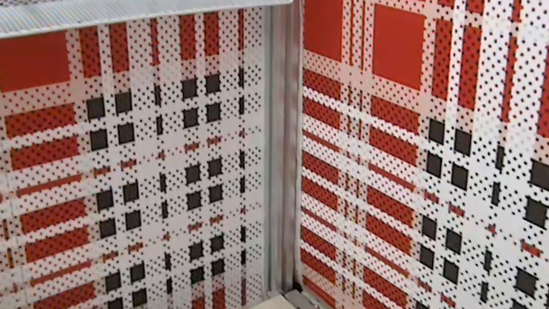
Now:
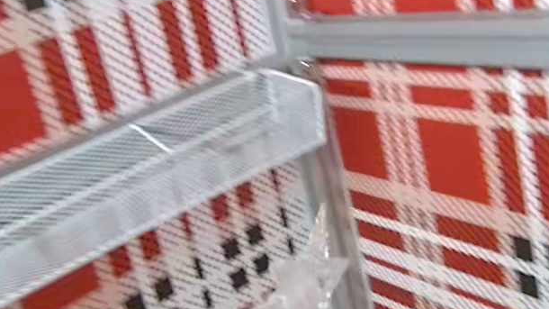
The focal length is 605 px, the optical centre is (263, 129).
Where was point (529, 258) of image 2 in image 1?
[440, 140]
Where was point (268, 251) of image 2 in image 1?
[221, 103]
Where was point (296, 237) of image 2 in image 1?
[248, 99]
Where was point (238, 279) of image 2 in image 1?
[189, 118]
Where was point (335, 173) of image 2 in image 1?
[295, 50]
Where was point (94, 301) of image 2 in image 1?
[62, 91]
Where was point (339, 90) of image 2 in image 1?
out of view
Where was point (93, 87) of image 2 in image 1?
out of view
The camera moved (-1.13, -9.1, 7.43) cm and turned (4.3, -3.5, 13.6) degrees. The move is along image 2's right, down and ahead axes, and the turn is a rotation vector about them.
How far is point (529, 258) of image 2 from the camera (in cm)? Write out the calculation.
Same point in image 1: (440, 140)
Lens distortion: small, but non-square pixels can throw off triangulation
Depth ≈ 50.2 cm
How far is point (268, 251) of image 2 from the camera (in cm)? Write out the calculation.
Same point in image 1: (221, 103)
Lens distortion: small, but non-square pixels can throw off triangulation
Depth ≈ 65.8 cm
